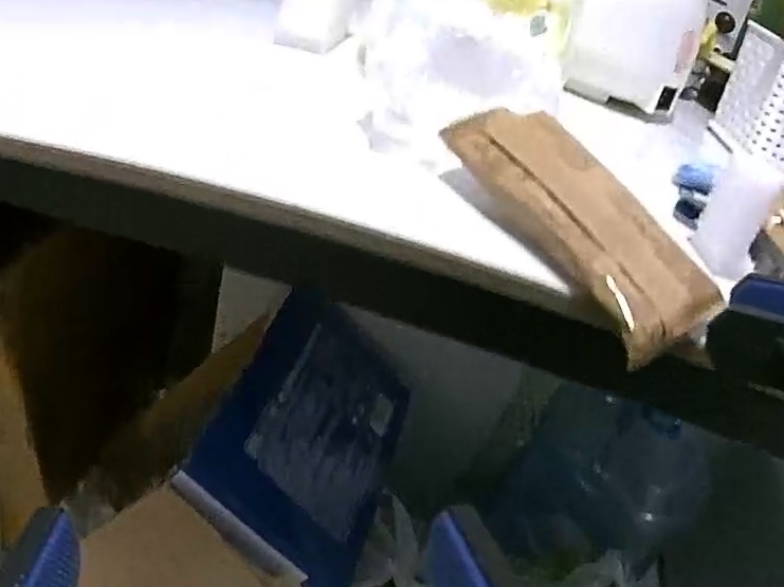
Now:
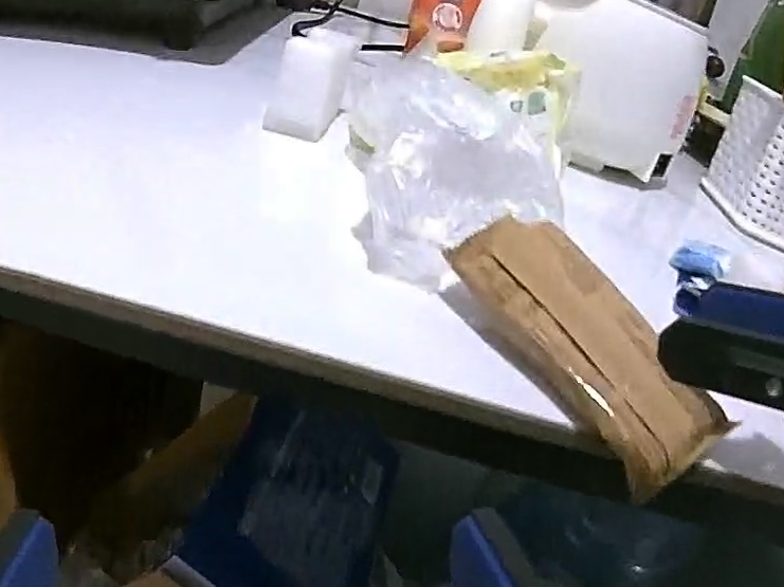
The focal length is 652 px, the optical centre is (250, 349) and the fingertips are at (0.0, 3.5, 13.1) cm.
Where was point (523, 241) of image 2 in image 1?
[518, 126]
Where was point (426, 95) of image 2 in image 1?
[427, 1]
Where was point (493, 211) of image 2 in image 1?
[490, 103]
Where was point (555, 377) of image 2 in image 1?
[550, 245]
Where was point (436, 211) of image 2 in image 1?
[434, 100]
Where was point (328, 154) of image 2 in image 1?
[336, 65]
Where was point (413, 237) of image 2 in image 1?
[411, 122]
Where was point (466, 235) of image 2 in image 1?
[461, 118]
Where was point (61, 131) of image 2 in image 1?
[81, 42]
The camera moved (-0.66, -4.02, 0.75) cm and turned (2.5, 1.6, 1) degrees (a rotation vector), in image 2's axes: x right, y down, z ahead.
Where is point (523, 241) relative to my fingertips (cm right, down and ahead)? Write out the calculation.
Match in image 1: (518, 126)
Lens distortion: too large to triangulate
Depth ~ 23.9 cm
Right of the camera ~ 10.8 cm
Down from the camera ~ -4.3 cm
Offset = (right, down, depth) - fingertips = (10.8, -4.3, 23.9) - (0.0, 3.5, 13.1) = (10.8, -7.8, 10.8) cm
Is that point where the fingertips would close? no
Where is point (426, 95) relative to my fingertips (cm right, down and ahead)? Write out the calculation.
Match in image 1: (427, 1)
Lens distortion: too large to triangulate
Depth ~ 26.6 cm
Right of the camera ~ 7.8 cm
Down from the camera ~ -11.3 cm
Offset = (right, down, depth) - fingertips = (7.8, -11.3, 26.6) - (0.0, 3.5, 13.1) = (7.8, -14.8, 13.5) cm
Is that point where the fingertips would close? no
